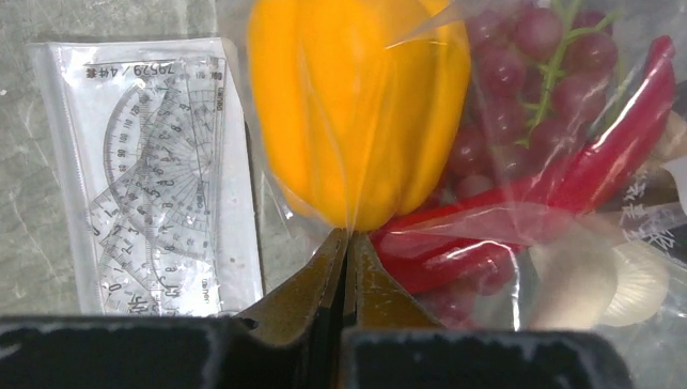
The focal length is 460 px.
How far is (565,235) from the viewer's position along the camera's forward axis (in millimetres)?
164

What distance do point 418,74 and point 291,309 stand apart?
8.0cm

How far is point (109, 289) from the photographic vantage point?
216 mm

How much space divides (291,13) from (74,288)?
0.548ft

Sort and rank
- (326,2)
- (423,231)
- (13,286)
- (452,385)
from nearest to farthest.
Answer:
(452,385) < (326,2) < (423,231) < (13,286)

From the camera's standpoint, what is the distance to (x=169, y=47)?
0.640 feet

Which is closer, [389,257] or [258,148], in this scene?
[389,257]

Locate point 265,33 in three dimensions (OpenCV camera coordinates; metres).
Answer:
(-0.023, -0.049, 0.140)

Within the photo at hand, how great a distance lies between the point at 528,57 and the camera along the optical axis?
16.7 cm

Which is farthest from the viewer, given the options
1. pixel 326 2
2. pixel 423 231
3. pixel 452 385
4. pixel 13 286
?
pixel 13 286

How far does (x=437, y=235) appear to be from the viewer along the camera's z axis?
15.6 centimetres

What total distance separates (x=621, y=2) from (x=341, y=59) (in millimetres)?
153

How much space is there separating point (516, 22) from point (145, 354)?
0.18m

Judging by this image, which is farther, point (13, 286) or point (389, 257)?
point (13, 286)

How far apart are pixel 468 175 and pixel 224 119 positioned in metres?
0.11

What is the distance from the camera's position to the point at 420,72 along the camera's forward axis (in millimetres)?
133

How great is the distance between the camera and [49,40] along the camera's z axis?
0.20 m

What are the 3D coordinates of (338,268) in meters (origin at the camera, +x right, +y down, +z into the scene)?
(-0.001, 0.017, 0.107)

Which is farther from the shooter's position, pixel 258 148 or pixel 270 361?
pixel 258 148

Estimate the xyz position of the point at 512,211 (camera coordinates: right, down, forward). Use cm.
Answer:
(5.9, 0.6, 15.8)

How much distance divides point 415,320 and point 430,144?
0.262ft

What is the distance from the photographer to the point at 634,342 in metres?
0.24

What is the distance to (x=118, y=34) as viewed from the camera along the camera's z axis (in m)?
0.20
